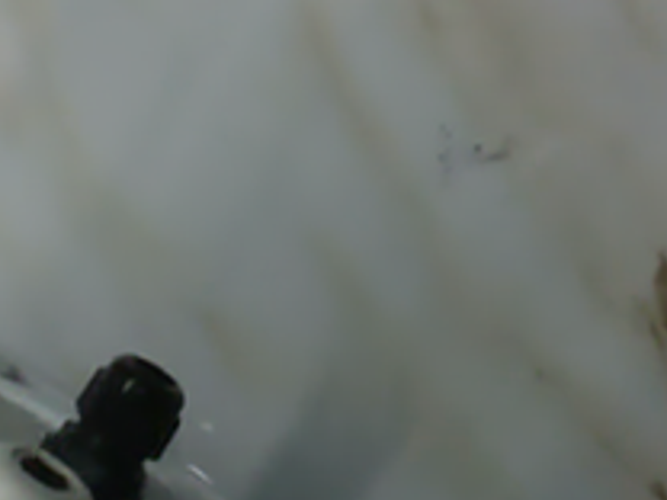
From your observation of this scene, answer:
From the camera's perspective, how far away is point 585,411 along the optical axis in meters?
0.418

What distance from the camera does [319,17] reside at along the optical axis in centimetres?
41.6

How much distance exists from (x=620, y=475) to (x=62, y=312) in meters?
0.167

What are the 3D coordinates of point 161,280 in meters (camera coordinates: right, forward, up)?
(-0.051, 0.428, -0.009)

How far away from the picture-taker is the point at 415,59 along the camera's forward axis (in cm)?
41.4

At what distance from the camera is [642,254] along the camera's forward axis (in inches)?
16.24

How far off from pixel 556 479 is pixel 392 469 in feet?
0.149

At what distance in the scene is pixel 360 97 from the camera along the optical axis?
1.368ft

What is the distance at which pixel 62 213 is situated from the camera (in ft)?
1.408

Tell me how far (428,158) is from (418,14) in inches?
1.60

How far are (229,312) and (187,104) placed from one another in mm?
63

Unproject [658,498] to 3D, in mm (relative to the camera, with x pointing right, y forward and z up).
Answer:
(89, 418, -69)

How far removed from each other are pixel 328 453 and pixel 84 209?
10.2cm

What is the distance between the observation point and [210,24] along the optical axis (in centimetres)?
41.9

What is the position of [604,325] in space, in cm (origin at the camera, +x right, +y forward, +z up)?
(7.4, 41.5, -2.1)

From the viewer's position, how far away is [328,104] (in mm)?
418

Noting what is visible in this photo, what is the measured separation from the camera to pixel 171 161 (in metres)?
0.424

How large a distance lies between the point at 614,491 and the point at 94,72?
19.1 centimetres
